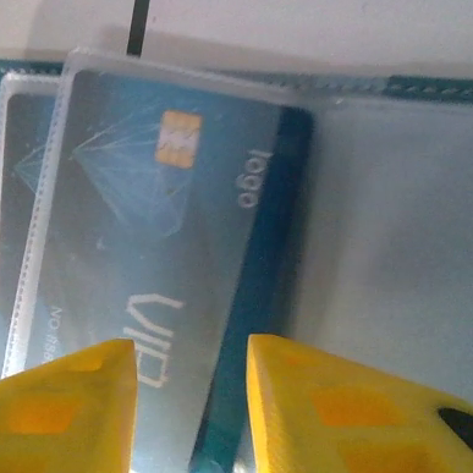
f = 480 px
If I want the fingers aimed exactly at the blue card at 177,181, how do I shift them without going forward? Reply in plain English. You point straight at the blue card at 177,181 after moving 0.2 centimetres left and 2.6 centimetres up.
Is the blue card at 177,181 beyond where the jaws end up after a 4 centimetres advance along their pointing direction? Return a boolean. false
